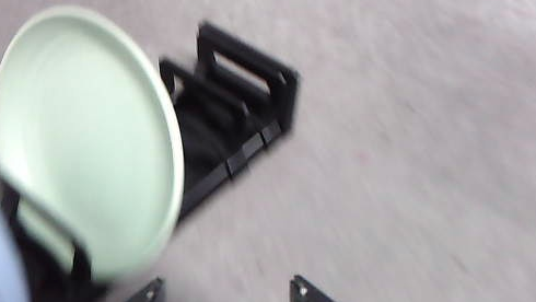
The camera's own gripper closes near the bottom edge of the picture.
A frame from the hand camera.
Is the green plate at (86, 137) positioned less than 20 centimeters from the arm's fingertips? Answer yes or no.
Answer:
No
